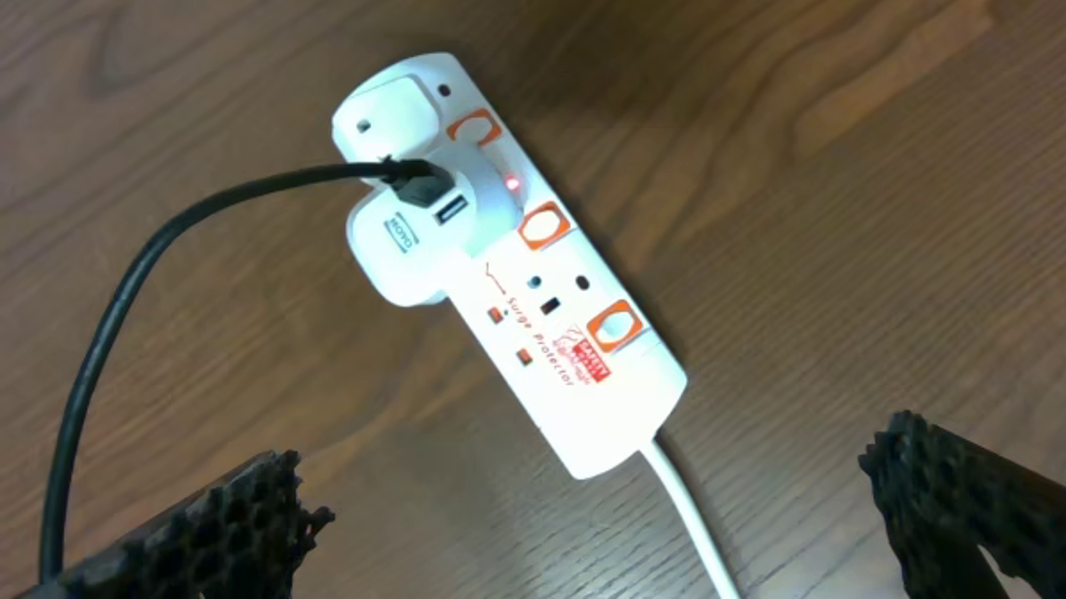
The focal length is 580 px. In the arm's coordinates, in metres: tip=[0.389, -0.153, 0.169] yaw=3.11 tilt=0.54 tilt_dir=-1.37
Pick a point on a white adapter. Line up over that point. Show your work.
White adapter: at (401, 225)
Where the gripper would land: (616, 393)
Gap right in the image ≈ -0.083 m
Gap up in the image ≈ 0.067 m
Image right, in the arm's axes = (cos(yaw), sin(yaw)) = (cos(3.11), sin(3.11)) = (-1.000, 0.032)
Image up, in the arm's axes = (-sin(yaw), cos(yaw)) = (-0.032, -1.000)
Move = gap right × image right + gap up × image up = -0.083 × (-1.000, 0.032) + 0.067 × (-0.032, -1.000) = (0.081, -0.070) m
Target = tip + move = (0.389, -0.153) + (0.081, -0.070) = (0.470, -0.223) m
Length of the move = √(0.081² + (-0.070)²) = 0.107 m
Lined up before the move (within 0.02 m)? 0.107 ≥ 0.02, so no
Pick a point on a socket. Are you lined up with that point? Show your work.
Socket: at (555, 305)
Where the gripper would land: (616, 393)
Gap right in the image ≈ -0.027 m
Gap up in the image ≈ 0.037 m
Image right, in the arm's axes = (cos(yaw), sin(yaw)) = (cos(3.11), sin(3.11)) = (-1.000, 0.032)
Image up, in the arm's axes = (-sin(yaw), cos(yaw)) = (-0.032, -1.000)
Move = gap right × image right + gap up × image up = -0.027 × (-1.000, 0.032) + 0.037 × (-0.032, -1.000) = (0.026, -0.038) m
Target = tip + move = (0.389, -0.153) + (0.026, -0.038) = (0.415, -0.191) m
Length of the move = √(0.026² + (-0.038)²) = 0.046 m
Lined up (within 0.02 m)? 0.046 ≥ 0.02, so no
